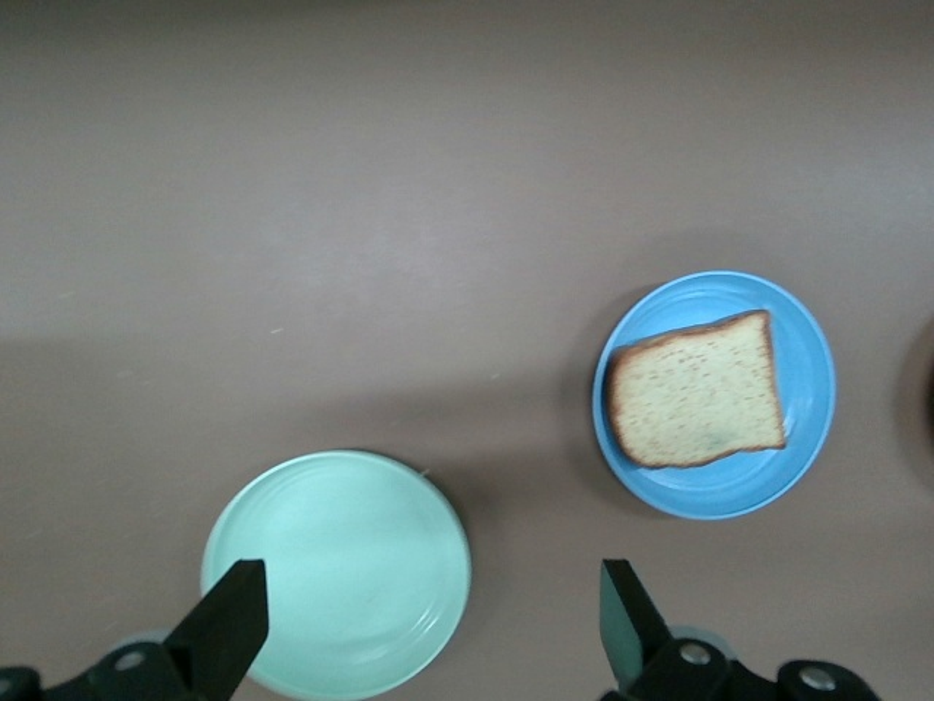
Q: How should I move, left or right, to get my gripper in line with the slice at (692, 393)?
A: right
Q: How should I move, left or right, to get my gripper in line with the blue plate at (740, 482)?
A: right
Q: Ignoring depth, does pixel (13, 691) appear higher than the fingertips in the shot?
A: no
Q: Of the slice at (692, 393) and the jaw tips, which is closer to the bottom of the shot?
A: the jaw tips
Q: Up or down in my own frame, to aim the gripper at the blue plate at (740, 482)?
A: down
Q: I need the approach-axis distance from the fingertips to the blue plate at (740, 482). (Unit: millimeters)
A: ~294 mm
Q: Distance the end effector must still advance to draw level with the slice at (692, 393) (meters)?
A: ~0.283 m
